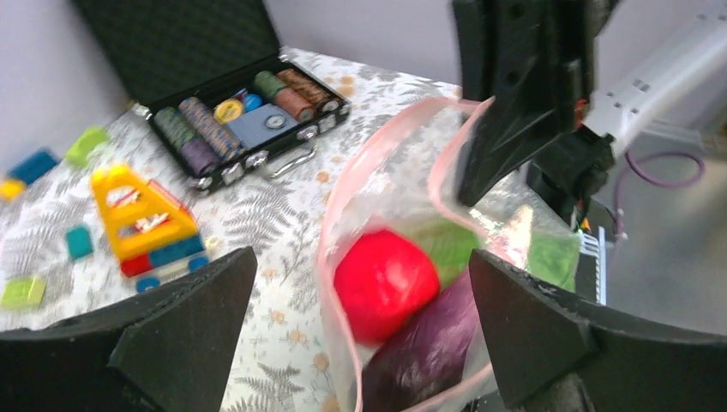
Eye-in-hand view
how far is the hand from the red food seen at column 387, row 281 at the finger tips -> roughly 66 mm
